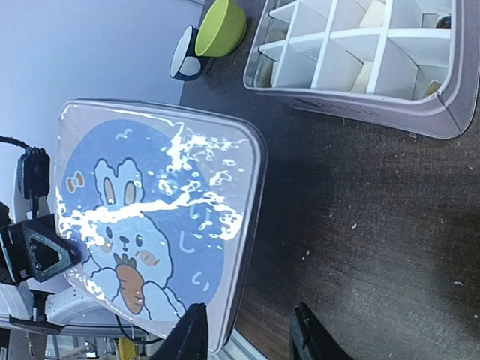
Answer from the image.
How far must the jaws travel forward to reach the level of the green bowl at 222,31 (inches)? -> 12.6 in
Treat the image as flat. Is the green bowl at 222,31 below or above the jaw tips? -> Above
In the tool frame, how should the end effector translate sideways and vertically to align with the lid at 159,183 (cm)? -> Left: 5.5 cm, up: 2.2 cm
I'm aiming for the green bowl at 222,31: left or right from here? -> Left
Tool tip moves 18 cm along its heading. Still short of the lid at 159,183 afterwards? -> No
